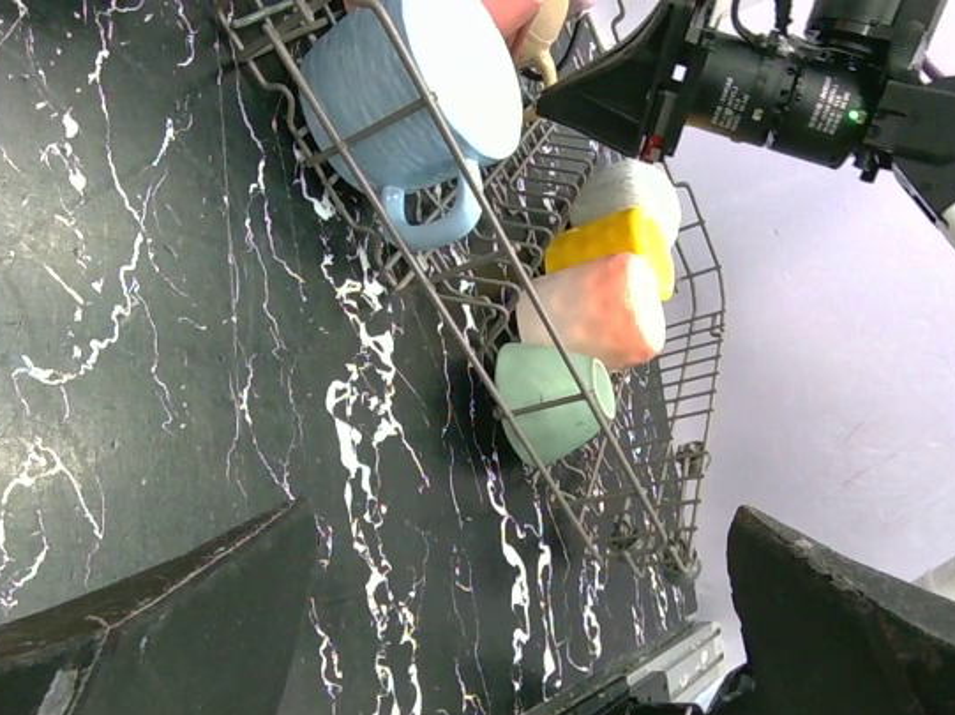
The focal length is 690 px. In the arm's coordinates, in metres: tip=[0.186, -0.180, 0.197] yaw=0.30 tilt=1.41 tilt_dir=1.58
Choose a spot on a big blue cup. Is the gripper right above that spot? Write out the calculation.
Big blue cup: pixel (353, 69)
Spot straight below the gripper: (61, 580)
Error right in the image: about 0.049 m
Error up in the image: about 0.255 m
Image right, in the arm's axes = (cos(yaw), sin(yaw)) = (cos(0.30), sin(0.30)) = (0.955, 0.296)
Image up, in the arm's axes = (-sin(yaw), cos(yaw)) = (-0.296, 0.955)
Move = error right * image right + error up * image up = 0.049 * (0.955, 0.296) + 0.255 * (-0.296, 0.955) = (-0.029, 0.258) m
New position = tip + move = (0.186, -0.180) + (-0.029, 0.258) = (0.157, 0.078) m
Length of the move = sqrt((-0.029)^2 + 0.258^2) = 0.260 m
Lined up (within 0.02 m)? 0.260 >= 0.02, so no
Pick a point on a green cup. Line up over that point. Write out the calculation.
Green cup: pixel (533, 375)
Spot straight below the gripper: (61, 580)
Error right in the image: about 0.229 m
Error up in the image: about 0.161 m
Image right, in the arm's axes = (cos(yaw), sin(yaw)) = (cos(0.30), sin(0.30)) = (0.955, 0.296)
Image up, in the arm's axes = (-sin(yaw), cos(yaw)) = (-0.296, 0.955)
Move = error right * image right + error up * image up = 0.229 * (0.955, 0.296) + 0.161 * (-0.296, 0.955) = (0.171, 0.222) m
New position = tip + move = (0.186, -0.180) + (0.171, 0.222) = (0.357, 0.042) m
Length of the move = sqrt(0.171^2 + 0.222^2) = 0.280 m
Already lined up (within 0.02 m)? 0.280 >= 0.02, so no
